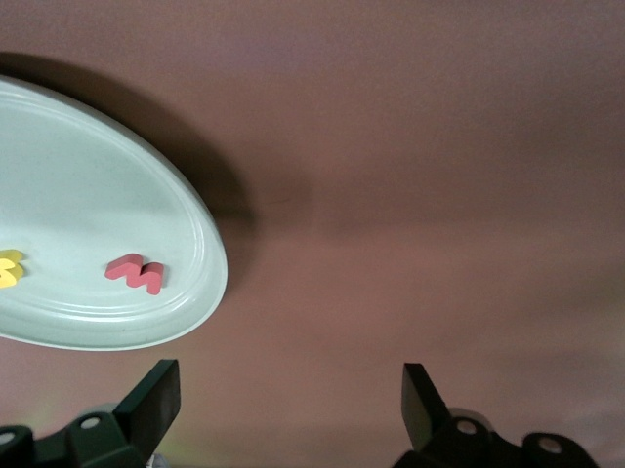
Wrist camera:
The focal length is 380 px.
> Does this frame include the green plate? True or false?
true
> Tell me how to nudge the arm so it's aiming right at the yellow letter at pixel (9,267).
The move is 0.176 m to the left and 0.038 m up.
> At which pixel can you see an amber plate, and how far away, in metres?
I don't see the amber plate anywhere in the frame.
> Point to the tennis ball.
There isn't a tennis ball in this view.
